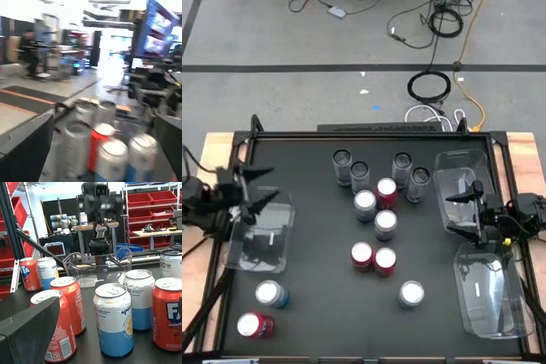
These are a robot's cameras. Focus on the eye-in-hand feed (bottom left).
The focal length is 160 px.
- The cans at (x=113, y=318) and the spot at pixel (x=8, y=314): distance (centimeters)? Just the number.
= 37.2
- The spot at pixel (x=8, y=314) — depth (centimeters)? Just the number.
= 50.0
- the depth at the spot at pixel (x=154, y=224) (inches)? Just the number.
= 135.8
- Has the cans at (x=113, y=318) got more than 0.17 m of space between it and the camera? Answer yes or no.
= yes
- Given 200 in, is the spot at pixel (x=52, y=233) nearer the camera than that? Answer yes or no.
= yes
